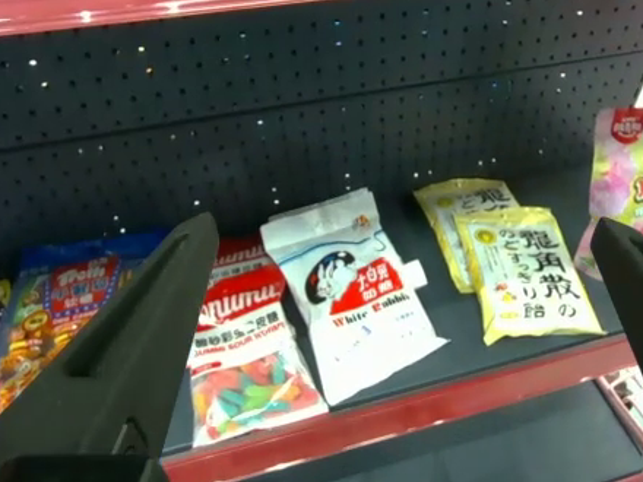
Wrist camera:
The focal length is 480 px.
(1) Say the depth of the spot at pixel (241,418). Measure in cm.
Solution: 46 cm
(2) The spot at pixel (312,46): less than 100 cm from camera?
Solution: yes
(3) Which is further into the scene, the spot at pixel (499,32) or the spot at pixel (6,476)?
Solution: the spot at pixel (499,32)
(4) The spot at pixel (108,279) further away than the spot at pixel (304,453)?
Solution: yes
(5) Tell me the distance between the spot at pixel (573,46) and the spot at pixel (6,476). Measure in cm.
Solution: 67 cm
(6) the depth at the spot at pixel (573,46)? Measure in cm.
Solution: 57 cm
(7) Next, the distance between the spot at pixel (241,418) and the spot at pixel (304,453). Measure in cm.
Solution: 7 cm
